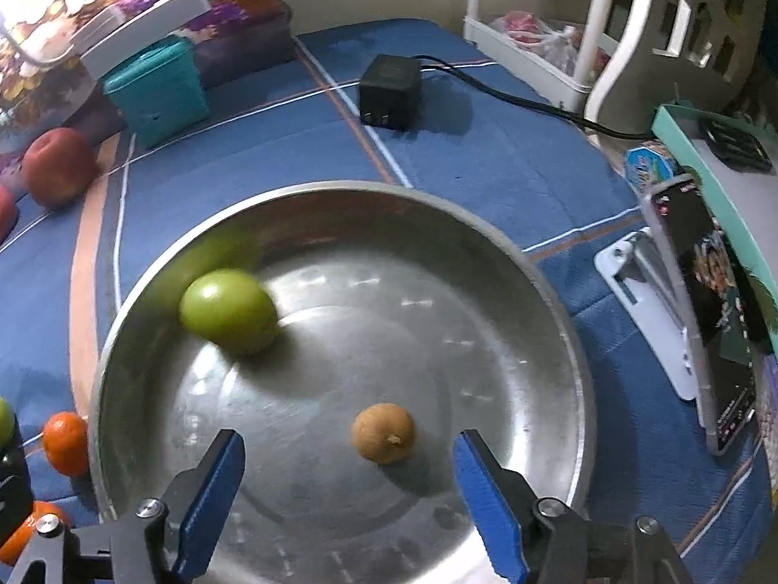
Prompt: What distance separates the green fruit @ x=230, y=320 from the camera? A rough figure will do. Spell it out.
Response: sixteen centimetres

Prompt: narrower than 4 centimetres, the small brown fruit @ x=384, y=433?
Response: yes

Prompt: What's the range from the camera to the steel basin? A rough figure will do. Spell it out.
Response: fifteen centimetres

